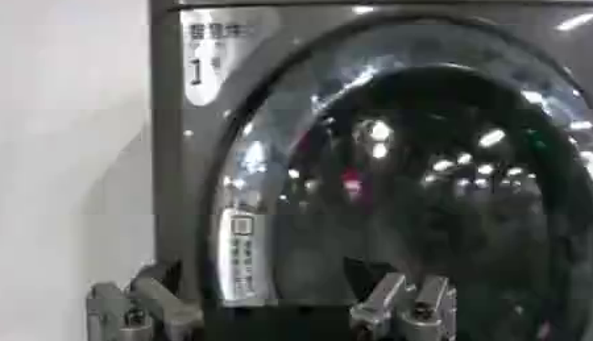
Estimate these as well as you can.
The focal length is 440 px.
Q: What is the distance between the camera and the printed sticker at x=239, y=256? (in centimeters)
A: ~50.2 cm.
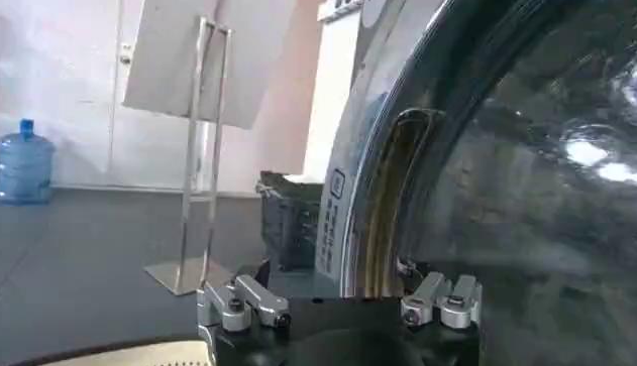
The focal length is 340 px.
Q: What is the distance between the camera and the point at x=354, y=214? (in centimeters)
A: ~24.5 cm.
